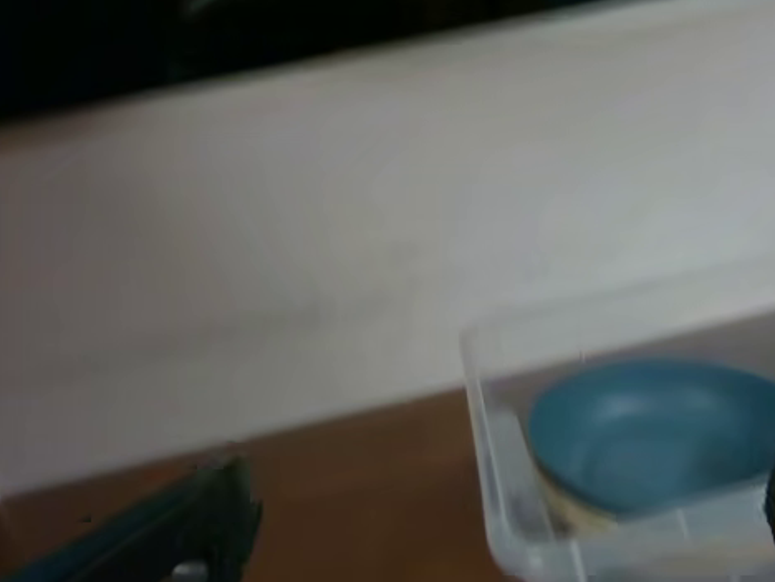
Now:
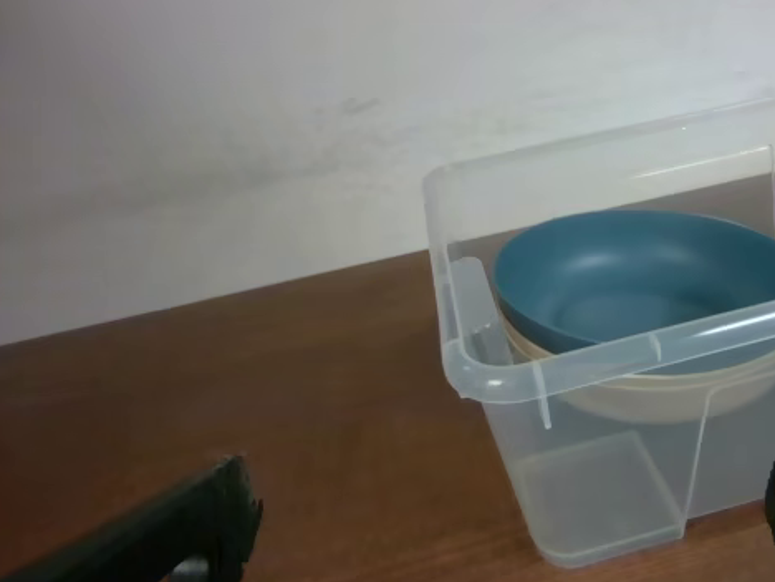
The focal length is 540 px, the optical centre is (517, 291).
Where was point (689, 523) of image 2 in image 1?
out of view
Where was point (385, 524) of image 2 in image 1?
out of view
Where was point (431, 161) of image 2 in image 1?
[466, 306]
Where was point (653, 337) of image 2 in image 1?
[681, 517]
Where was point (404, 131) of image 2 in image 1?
[443, 280]
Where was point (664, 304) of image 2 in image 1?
[693, 451]
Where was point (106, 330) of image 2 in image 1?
[155, 468]
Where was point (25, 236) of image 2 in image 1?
[97, 379]
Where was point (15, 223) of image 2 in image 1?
[90, 367]
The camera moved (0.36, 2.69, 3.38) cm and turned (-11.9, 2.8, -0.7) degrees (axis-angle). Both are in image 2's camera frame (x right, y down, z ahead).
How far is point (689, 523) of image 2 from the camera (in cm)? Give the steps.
Match in image 1: out of view, so can't triangulate
Depth by eye ≈ 27.3 cm
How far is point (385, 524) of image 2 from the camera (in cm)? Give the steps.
Match in image 1: out of view, so can't triangulate
Depth by eye ≈ 30.3 cm
